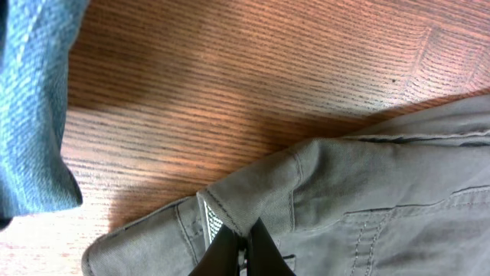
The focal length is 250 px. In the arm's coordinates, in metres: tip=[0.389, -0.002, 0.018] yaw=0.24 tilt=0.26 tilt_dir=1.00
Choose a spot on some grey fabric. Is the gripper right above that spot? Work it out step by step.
Grey fabric: at (368, 199)
Going straight down, the gripper lands at: (232, 190)
Gap right in the picture ~ 0.074 m
Gap up in the picture ~ -0.010 m
Picture right, in the arm's axes = (cos(yaw), sin(yaw)) = (cos(0.24), sin(0.24)) = (0.971, 0.238)
Picture up, in the arm's axes = (-sin(yaw), cos(yaw)) = (-0.238, 0.971)
Move = gap right * picture right + gap up * picture up = 0.074 * (0.971, 0.238) + (-0.010) * (-0.238, 0.971) = (0.074, 0.008) m
Goal = tip + move = (0.389, -0.002) + (0.074, 0.008) = (0.463, 0.006) m
Distance to move = sqrt(0.074**2 + 0.008**2) = 0.074 m
Lined up (within 0.02 m)? 0.074 >= 0.02, so no
